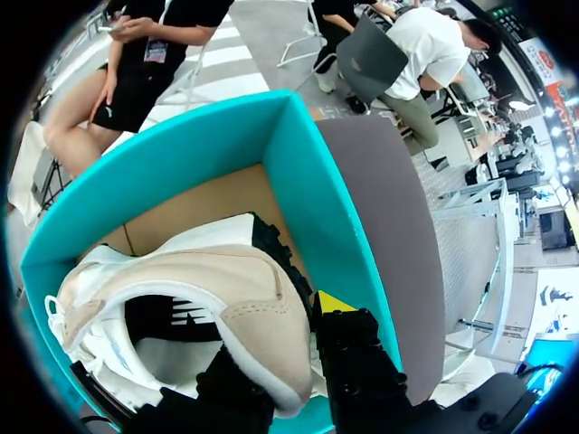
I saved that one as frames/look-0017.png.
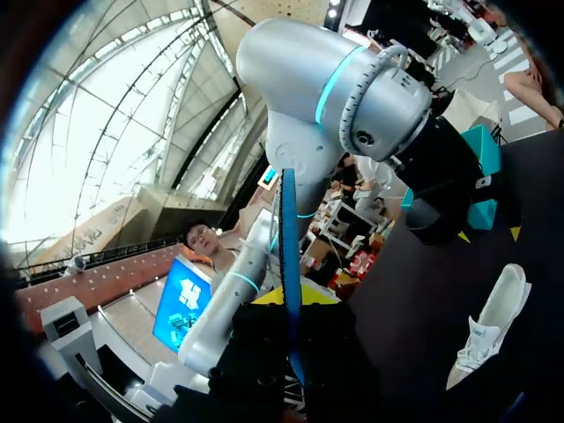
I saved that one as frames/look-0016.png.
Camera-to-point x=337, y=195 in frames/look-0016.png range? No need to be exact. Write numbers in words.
One hundred thirty-three inches
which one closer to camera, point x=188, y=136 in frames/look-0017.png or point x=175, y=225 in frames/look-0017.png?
Point x=188, y=136 in frames/look-0017.png
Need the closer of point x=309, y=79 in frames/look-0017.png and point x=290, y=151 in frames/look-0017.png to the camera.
Point x=290, y=151 in frames/look-0017.png
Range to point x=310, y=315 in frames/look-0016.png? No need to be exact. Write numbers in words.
Three inches
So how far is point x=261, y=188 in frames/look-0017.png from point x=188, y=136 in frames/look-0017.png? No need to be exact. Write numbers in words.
Five inches
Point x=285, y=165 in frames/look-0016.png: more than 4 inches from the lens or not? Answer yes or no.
Yes
